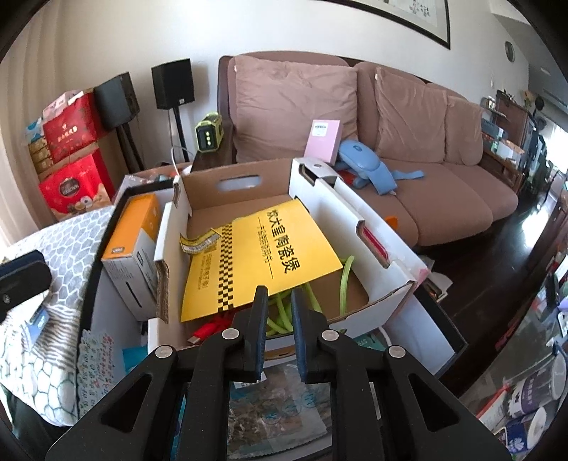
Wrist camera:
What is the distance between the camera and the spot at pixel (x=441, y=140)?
That's 36.9 in.

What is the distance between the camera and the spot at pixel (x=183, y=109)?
That's 36.3 in.

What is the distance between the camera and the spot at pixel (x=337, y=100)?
That's 30.4 in.

